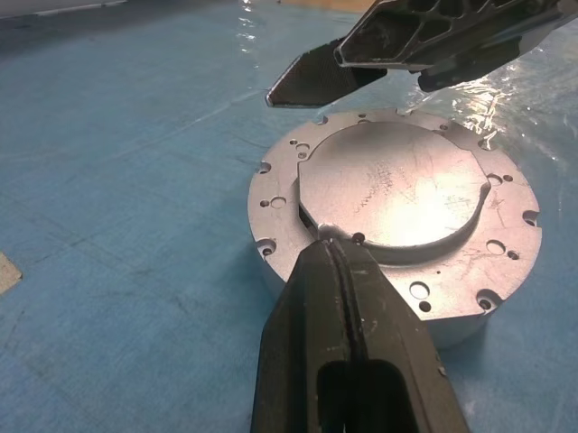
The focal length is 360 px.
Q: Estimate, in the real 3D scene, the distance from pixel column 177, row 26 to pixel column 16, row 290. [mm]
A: Looks like 412 mm.
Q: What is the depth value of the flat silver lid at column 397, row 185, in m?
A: 0.12 m from the camera.
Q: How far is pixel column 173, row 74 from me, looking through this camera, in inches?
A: Its depth is about 12 in.
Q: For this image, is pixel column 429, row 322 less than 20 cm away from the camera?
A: yes
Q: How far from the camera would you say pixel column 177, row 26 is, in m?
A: Somewhere near 0.44 m.
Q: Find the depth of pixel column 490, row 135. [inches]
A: Roughly 9 in.
